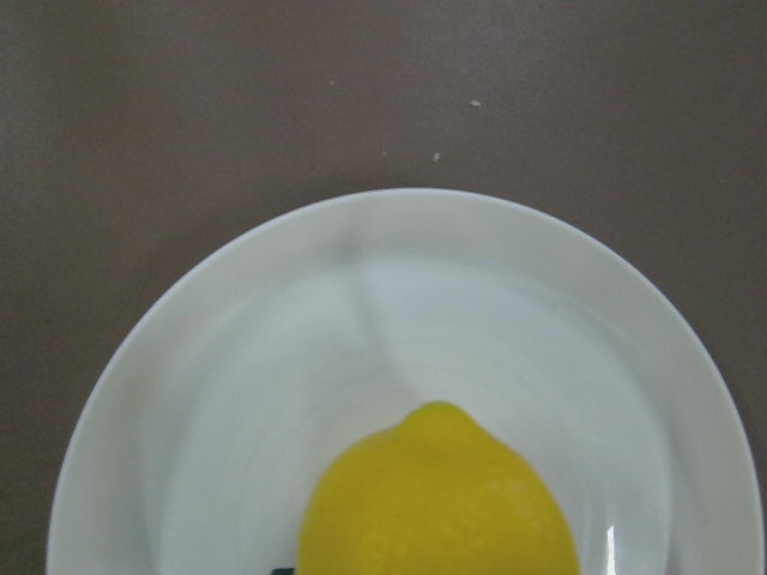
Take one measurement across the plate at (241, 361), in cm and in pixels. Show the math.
Real size ≈ 17.5 cm
Edges: (98, 382), (722, 382)
Apparent size = 722 − 98 = 624 px
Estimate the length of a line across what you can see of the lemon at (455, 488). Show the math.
Real size ≈ 6.5 cm
Edges: (315, 488), (545, 488)
Apparent size = 545 − 315 = 230 px
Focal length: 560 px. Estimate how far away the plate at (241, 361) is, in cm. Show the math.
Distance = focal length × real size ÷ apparent size = 560 × 17.5 ÷ 624 = 15.7 cm
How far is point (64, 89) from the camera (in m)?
0.170
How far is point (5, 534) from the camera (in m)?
0.153
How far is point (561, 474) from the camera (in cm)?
16.6
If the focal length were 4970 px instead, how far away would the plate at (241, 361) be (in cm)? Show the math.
Distance = focal length × real size ÷ apparent size = 4970 × 17.5 ÷ 624 = 139.4 cm
